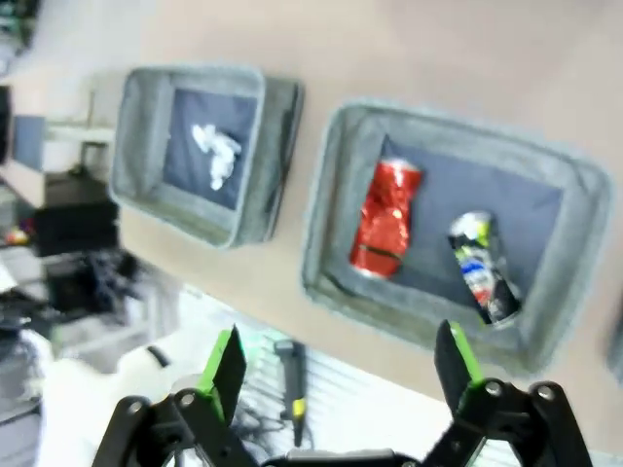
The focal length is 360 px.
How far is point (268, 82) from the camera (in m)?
0.36
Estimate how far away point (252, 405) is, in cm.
74.0
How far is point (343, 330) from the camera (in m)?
0.46
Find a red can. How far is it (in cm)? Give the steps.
Pixel: (384, 233)
Edge pixels: (373, 275), (401, 160)
Apparent span = √((401 - 373)² + (275 - 160)²) = 118 px
True span ≈ 12.4 cm
Distance from the camera = focal length × true span / apparent span = 360 × 12.4 / 118 = 37.8 cm
